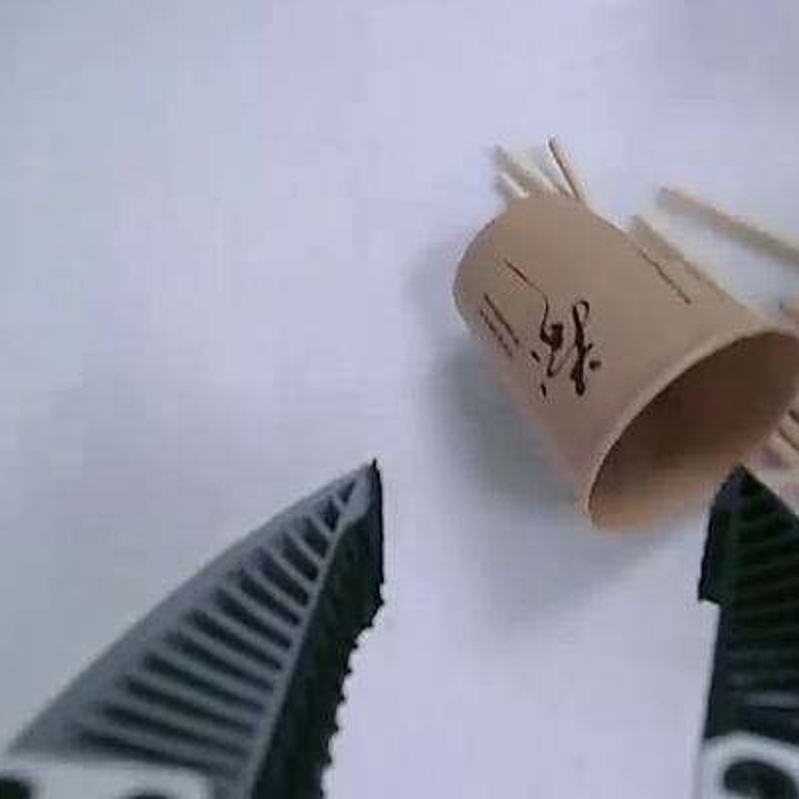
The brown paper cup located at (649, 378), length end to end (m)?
about 0.096 m
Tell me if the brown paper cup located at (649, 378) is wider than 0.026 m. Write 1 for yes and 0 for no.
1
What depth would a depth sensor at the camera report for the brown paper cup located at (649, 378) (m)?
about 0.200 m
